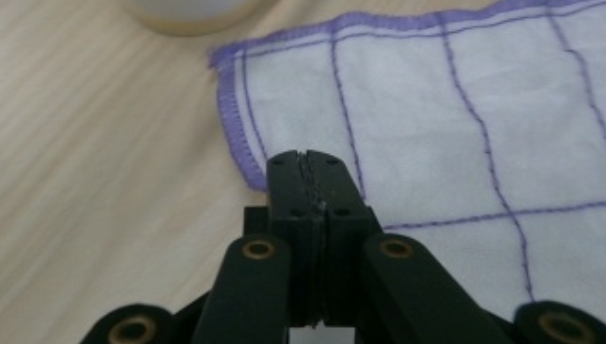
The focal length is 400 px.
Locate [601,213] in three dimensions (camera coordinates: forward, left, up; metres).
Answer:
(0.140, -0.097, -0.013)

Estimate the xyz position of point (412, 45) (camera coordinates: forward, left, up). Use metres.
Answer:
(0.159, -0.043, 0.050)

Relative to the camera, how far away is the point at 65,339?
121mm

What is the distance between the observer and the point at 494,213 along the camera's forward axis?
0.454ft

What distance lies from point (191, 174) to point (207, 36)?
59 mm

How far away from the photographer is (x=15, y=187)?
0.135 metres

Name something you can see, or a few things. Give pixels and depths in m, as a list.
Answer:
- cloth (470, 119): 0.149 m

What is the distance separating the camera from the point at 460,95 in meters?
0.152

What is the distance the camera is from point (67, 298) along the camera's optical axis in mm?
124

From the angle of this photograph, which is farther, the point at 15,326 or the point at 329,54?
the point at 329,54

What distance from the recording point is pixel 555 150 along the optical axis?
14.6 centimetres

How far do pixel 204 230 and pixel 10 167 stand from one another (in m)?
0.077

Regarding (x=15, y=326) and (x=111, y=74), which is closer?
(x=15, y=326)

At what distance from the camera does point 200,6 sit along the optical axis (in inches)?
5.61

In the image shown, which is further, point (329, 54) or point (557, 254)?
point (329, 54)

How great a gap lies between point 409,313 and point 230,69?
4.74 inches

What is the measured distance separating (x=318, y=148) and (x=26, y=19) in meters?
0.136

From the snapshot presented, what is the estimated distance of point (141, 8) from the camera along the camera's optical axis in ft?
0.479
